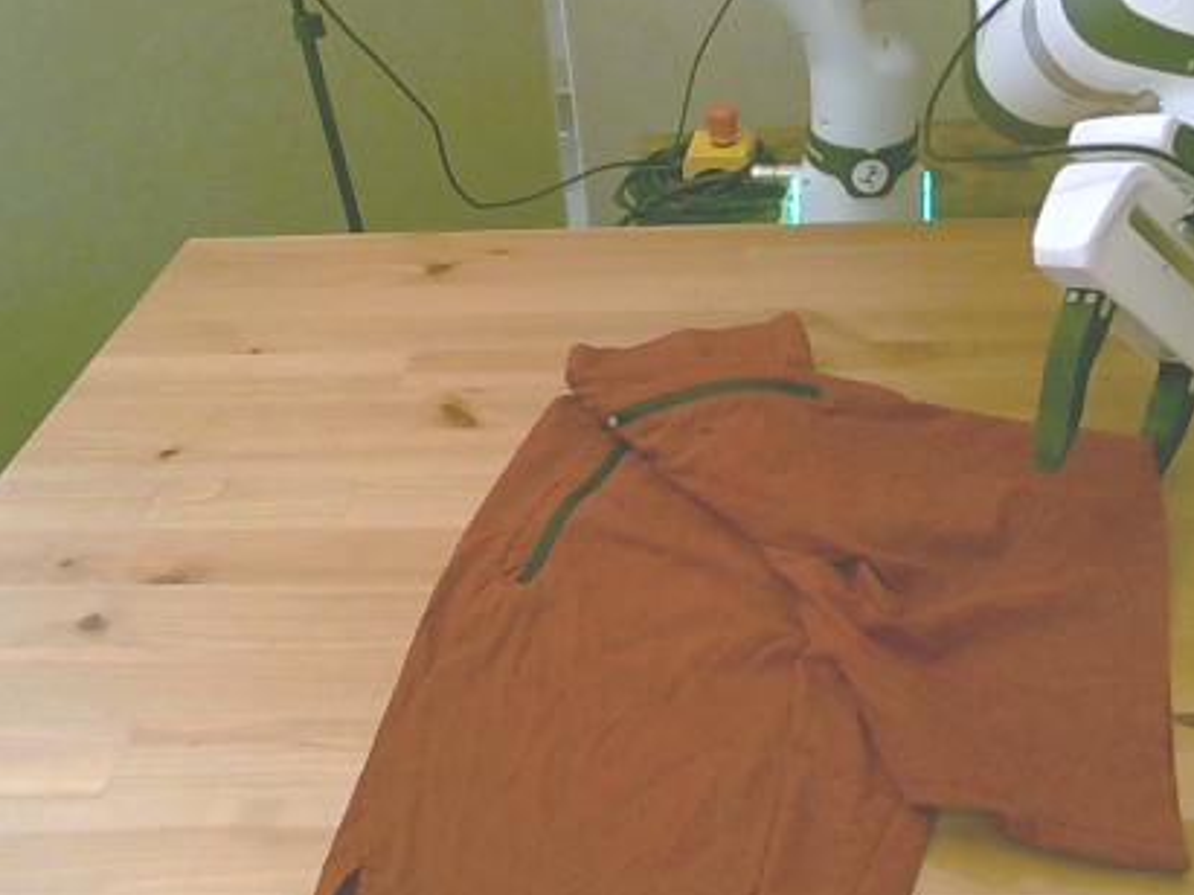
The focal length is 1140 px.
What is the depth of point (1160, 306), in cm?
65.3
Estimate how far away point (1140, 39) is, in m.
0.65
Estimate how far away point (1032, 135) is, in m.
0.77
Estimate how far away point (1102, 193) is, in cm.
61.4
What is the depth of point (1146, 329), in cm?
69.5
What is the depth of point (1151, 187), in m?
0.64
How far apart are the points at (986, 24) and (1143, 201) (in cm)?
19.4
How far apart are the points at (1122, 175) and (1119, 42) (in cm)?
8.9
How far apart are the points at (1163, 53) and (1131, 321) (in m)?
0.16
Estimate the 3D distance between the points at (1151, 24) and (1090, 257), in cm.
14.4
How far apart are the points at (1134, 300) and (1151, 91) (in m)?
0.14
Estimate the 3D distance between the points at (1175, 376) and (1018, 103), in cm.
20.0
